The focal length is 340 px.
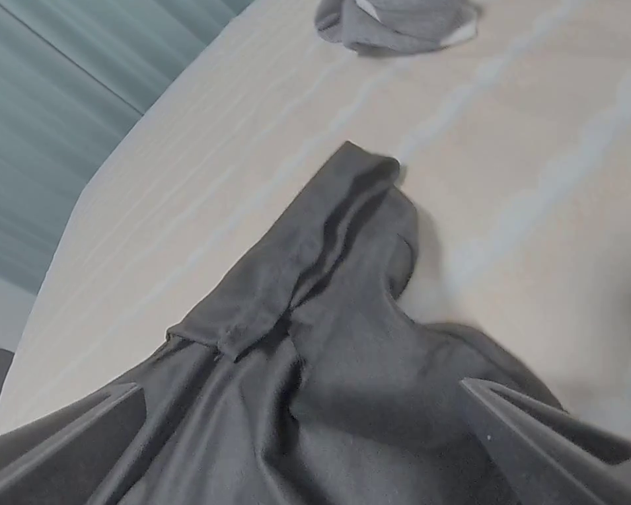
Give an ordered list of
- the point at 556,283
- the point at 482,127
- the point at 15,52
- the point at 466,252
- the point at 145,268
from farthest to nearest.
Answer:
the point at 15,52 > the point at 145,268 > the point at 482,127 > the point at 466,252 > the point at 556,283

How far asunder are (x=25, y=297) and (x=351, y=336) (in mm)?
2651

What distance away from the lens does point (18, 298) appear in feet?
5.99

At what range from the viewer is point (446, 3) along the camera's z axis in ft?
0.59

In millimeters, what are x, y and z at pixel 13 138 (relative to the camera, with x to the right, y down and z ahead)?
(-1432, -514, 1209)

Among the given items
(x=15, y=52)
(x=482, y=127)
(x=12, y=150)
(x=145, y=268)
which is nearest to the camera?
(x=482, y=127)

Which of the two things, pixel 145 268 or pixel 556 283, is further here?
pixel 145 268

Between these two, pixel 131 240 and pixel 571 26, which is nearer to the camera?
pixel 571 26

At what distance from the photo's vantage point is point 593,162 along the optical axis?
0.12m

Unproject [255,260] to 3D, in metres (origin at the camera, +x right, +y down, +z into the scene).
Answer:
(-0.035, 0.005, 0.196)

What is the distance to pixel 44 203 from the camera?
1.51 meters

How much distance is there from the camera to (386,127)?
0.20 metres

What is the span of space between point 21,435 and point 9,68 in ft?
5.71

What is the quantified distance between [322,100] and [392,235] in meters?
0.17

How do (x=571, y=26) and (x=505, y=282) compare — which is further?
(x=571, y=26)

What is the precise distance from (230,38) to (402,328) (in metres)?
0.85

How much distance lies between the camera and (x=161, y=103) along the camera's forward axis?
894 millimetres

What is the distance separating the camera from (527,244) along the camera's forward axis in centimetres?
12.2

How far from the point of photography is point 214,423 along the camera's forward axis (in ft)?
0.57

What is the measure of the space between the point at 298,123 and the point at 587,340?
0.25 metres

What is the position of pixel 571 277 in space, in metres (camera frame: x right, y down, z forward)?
(0.091, 0.011, 0.107)

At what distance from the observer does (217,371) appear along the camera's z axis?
0.20 meters

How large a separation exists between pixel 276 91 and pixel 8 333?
2.44m
